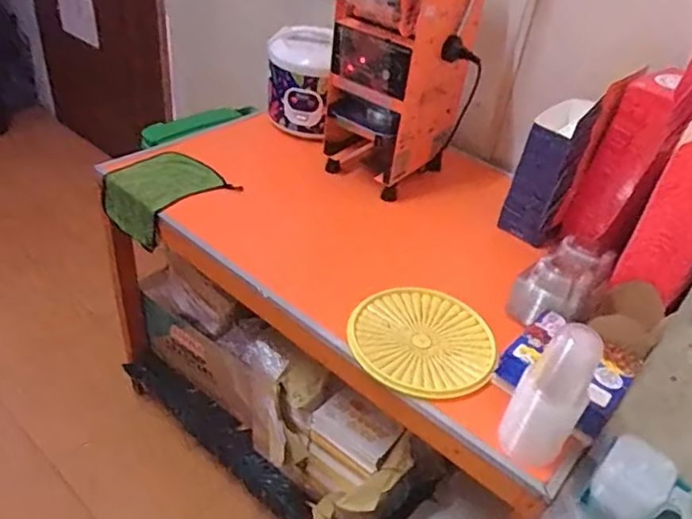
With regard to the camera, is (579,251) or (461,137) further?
(461,137)

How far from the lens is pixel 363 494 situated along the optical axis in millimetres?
1221

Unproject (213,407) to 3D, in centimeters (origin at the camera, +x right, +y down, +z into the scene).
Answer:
(-37.8, 42.3, 167.2)

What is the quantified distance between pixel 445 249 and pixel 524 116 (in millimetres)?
401

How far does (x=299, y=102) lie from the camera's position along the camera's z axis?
152.0 centimetres

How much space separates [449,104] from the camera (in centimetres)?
138.7

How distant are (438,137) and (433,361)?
0.640 m

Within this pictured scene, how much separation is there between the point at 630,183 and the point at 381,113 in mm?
548

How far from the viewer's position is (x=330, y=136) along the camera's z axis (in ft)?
4.738

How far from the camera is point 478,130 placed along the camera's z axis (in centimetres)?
157.6

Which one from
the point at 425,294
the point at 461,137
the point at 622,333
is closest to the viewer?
the point at 622,333

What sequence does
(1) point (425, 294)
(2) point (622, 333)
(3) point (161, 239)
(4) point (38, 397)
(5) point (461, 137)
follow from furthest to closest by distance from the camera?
1. (4) point (38, 397)
2. (5) point (461, 137)
3. (3) point (161, 239)
4. (1) point (425, 294)
5. (2) point (622, 333)

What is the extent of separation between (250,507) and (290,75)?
1.138m

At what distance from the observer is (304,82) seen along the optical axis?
4.877 feet

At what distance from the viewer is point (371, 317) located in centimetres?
106.9

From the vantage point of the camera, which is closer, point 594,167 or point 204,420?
point 594,167

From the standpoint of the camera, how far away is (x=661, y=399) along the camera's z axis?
0.789m

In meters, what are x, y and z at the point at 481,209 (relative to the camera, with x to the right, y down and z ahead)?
(0.329, -0.123, 1.425)

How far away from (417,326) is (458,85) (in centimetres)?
61.3

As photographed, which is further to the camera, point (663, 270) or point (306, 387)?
point (306, 387)

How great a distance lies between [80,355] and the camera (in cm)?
200.3

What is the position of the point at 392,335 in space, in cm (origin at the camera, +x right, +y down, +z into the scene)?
(8.3, 13.6, 105.0)

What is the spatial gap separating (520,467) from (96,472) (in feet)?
4.602
